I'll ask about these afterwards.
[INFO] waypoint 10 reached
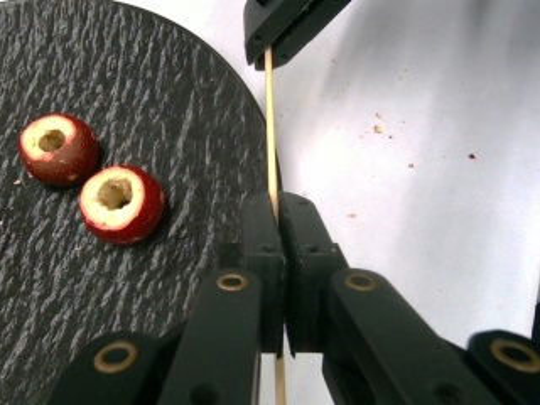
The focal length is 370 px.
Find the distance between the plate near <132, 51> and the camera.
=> About 6.6in.
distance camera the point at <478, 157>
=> About 7.0in.
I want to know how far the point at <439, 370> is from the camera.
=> About 2.0in.
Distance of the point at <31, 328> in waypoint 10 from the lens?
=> About 5.1in.
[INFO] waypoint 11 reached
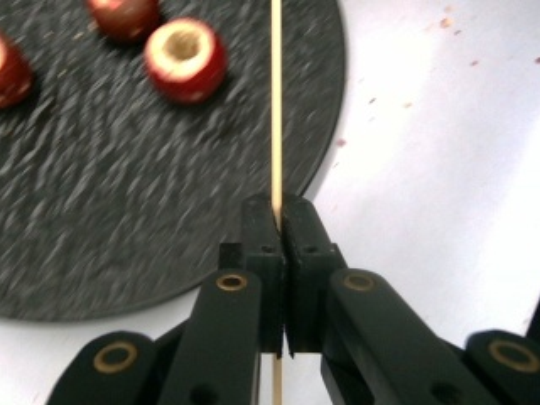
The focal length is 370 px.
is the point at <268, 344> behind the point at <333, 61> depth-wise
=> No.
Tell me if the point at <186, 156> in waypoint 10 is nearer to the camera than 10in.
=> Yes.
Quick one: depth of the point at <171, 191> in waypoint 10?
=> About 5.9in.
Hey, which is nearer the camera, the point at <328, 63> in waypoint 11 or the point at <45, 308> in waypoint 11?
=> The point at <45, 308> in waypoint 11.
